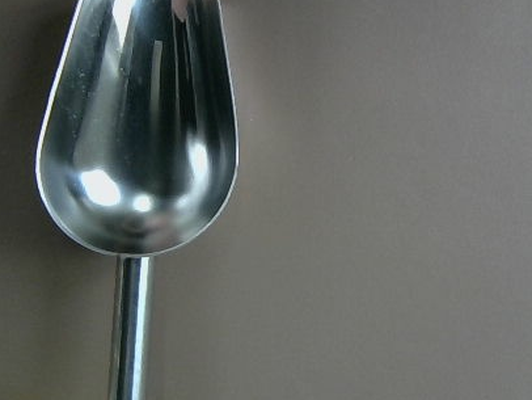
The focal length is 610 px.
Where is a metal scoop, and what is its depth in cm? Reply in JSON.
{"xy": [138, 147], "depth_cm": 31.8}
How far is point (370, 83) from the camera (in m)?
0.340
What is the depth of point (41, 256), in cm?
33.9
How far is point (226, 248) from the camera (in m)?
0.345
